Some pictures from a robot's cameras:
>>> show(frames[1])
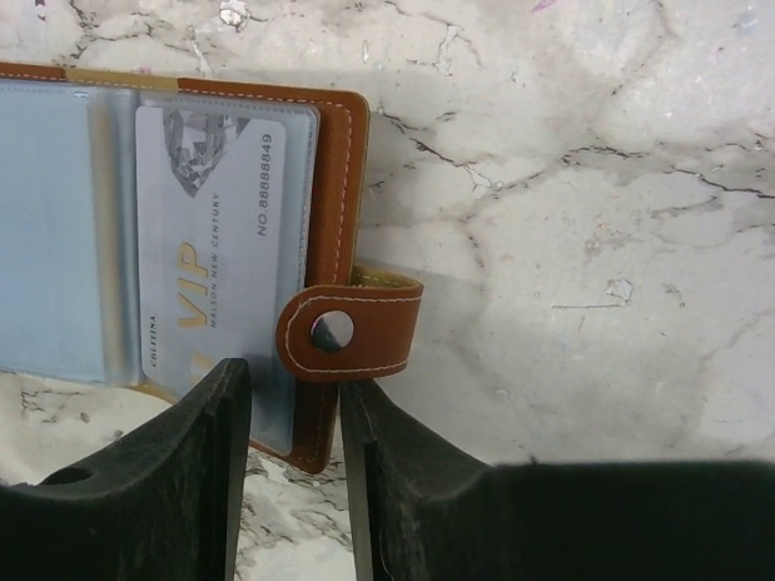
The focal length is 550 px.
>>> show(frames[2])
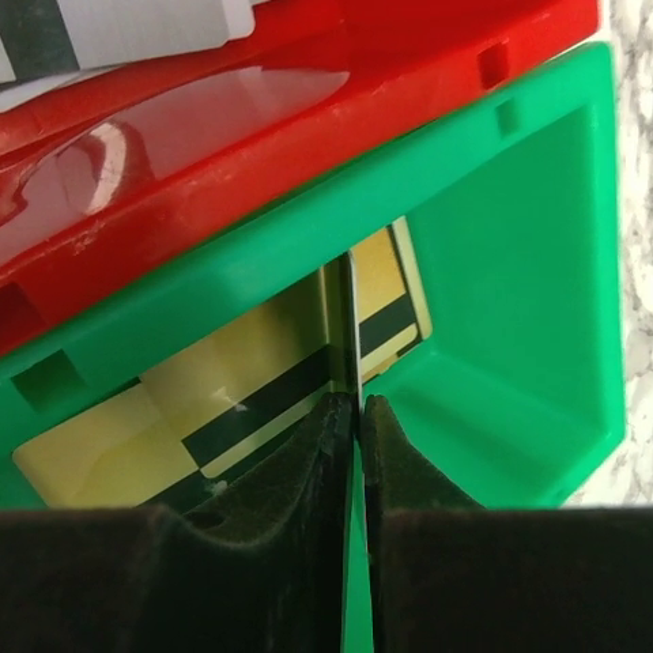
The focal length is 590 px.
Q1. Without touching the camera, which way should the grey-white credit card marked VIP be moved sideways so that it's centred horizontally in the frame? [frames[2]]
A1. right

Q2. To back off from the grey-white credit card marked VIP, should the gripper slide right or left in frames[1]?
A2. right

